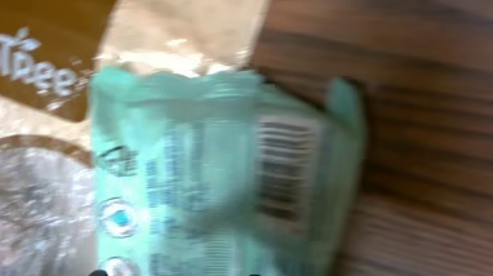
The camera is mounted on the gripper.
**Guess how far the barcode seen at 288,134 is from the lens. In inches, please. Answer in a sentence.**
In camera coordinates, the barcode seen at 288,134 has a depth of 4in.

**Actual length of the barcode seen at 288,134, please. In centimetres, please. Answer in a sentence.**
Measured end to end, the barcode seen at 288,134 is approximately 3cm.

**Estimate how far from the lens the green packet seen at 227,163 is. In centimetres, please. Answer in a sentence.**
In camera coordinates, the green packet seen at 227,163 has a depth of 11cm.

